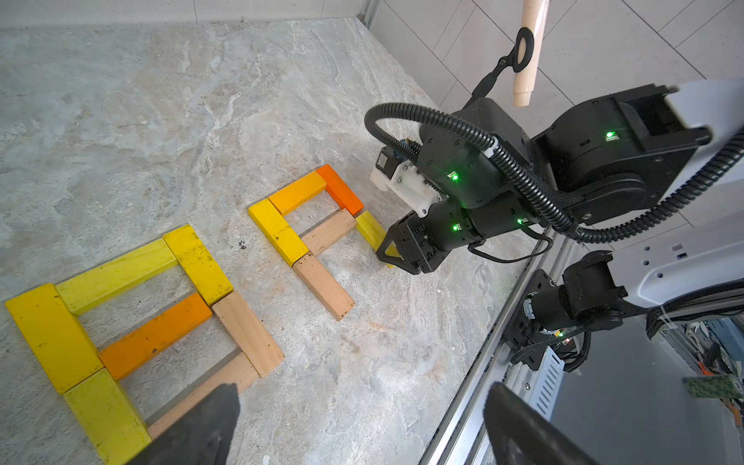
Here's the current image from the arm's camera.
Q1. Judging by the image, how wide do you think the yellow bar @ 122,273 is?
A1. 3.3 cm

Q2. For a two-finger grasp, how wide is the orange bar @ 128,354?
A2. 2.9 cm

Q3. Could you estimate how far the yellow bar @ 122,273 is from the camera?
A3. 25.5 cm

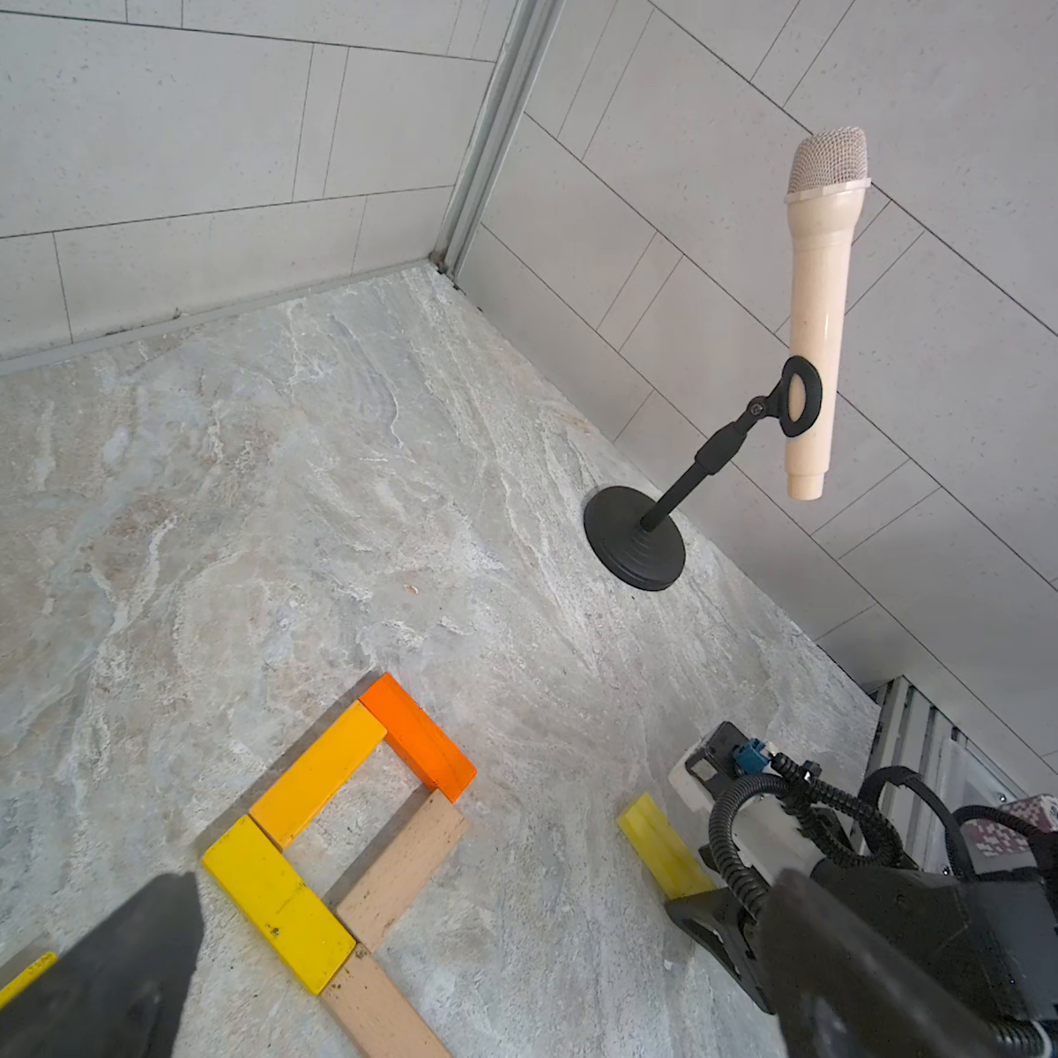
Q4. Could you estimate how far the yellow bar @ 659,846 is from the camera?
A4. 42.3 cm

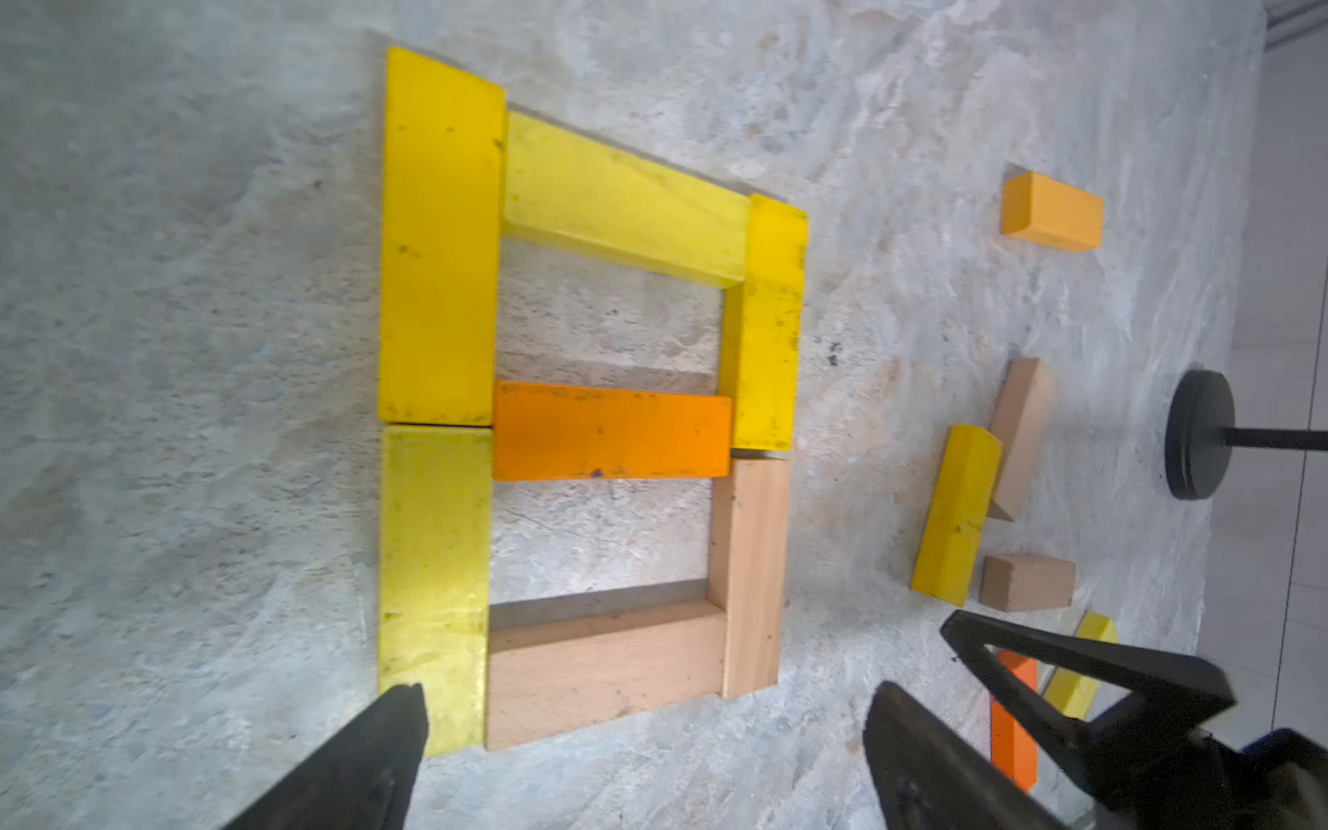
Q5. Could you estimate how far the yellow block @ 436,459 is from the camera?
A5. 12.7 cm

